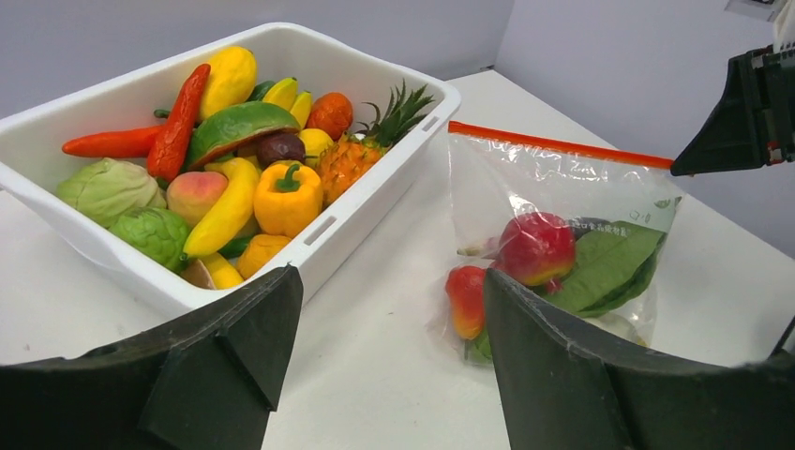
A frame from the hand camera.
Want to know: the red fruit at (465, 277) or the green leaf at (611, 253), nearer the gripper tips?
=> the red fruit
